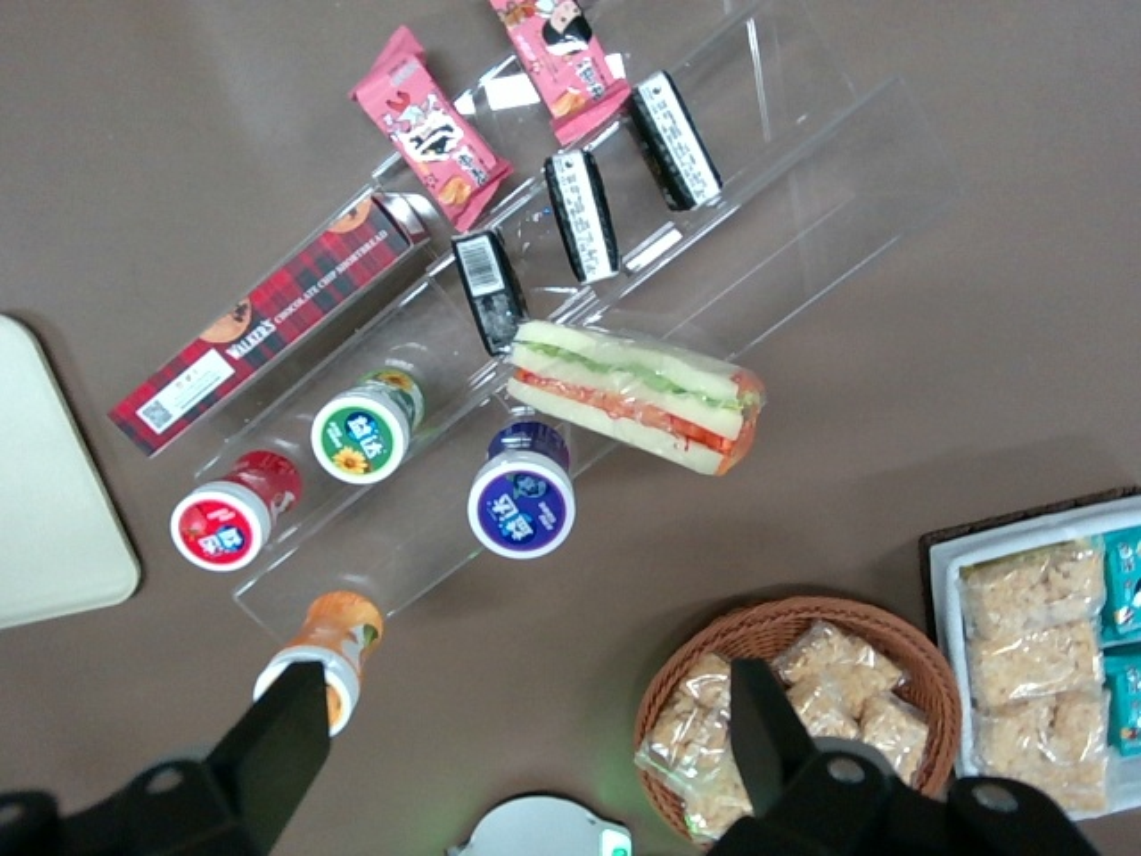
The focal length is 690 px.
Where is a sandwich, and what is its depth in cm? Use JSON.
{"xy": [683, 405], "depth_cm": 33.0}
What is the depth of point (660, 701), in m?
0.603
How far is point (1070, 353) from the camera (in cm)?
57.2
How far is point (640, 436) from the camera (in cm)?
34.3
